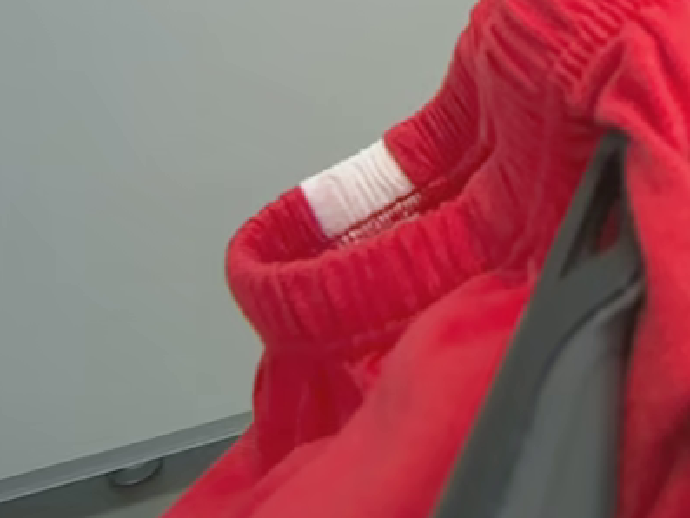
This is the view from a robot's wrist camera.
Prompt: Measure how much further back the point at (x=169, y=285) is relative to the point at (x=120, y=44). In centimeters, please.
Response: 11

Prompt: In this image, which is closer: the point at (x=122, y=92) or the point at (x=25, y=464)?
Response: point at (x=122, y=92)

Prompt: Report the depth value at the point at (x=372, y=30). In centimeters, please.
Response: 55

Prompt: Find the depth of the point at (x=345, y=54). In centimeters, please.
Response: 56

Prompt: How far off is the point at (x=129, y=65) from whoever took this picture (centimeters)?
Response: 54

